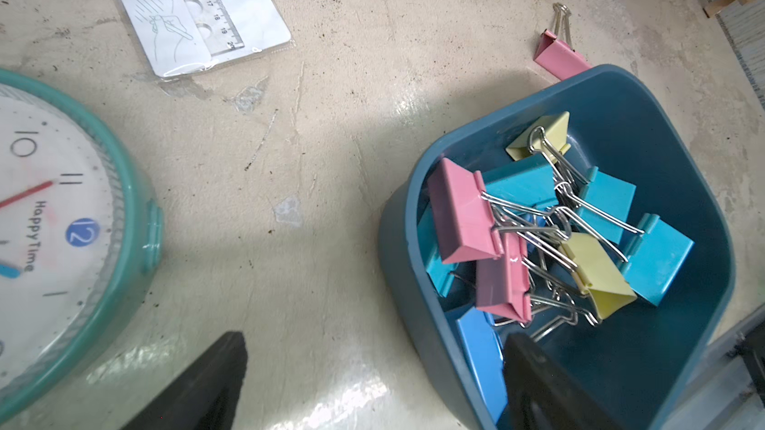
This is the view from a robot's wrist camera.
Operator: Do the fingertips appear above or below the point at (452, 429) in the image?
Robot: above
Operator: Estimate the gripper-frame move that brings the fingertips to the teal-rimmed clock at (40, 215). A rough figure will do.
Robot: 12 centimetres to the left, then 3 centimetres up, then 3 centimetres forward
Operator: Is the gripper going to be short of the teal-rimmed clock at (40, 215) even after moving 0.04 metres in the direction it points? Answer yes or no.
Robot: no
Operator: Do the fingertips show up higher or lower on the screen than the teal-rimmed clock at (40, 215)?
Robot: lower
